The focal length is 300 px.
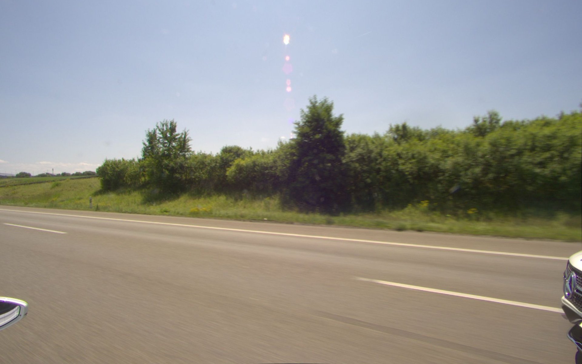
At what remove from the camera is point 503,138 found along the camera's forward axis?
16002mm

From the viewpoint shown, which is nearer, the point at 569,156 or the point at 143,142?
the point at 569,156

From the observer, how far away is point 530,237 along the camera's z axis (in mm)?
9837

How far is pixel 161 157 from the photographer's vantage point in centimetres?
3218

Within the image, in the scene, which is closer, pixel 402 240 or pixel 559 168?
pixel 402 240

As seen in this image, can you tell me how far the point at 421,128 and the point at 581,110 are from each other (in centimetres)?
912

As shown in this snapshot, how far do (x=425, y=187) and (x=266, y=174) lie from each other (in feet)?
44.6

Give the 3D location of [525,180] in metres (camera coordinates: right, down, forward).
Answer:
(12.29, -0.36, 15.63)

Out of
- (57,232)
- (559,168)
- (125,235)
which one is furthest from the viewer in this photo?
(559,168)

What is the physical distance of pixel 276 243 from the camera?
27.9 feet

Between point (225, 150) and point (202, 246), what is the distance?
23359mm

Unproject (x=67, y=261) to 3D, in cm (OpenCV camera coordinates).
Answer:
(-477, 151, 633)

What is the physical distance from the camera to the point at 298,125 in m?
21.7

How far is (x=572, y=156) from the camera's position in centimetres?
1471

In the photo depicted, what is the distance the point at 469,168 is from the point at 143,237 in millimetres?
17031

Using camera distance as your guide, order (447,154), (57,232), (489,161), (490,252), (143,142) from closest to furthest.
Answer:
1. (490,252)
2. (57,232)
3. (489,161)
4. (447,154)
5. (143,142)

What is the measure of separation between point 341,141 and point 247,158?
9.77 m

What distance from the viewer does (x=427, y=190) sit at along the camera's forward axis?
2002 centimetres

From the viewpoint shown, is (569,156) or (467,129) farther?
(467,129)

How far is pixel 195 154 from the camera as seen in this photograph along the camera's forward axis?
103 feet

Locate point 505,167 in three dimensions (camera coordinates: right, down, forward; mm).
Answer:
(11560, -1032, 16047)

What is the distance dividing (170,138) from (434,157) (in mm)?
26365

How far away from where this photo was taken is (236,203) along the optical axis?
81.1ft
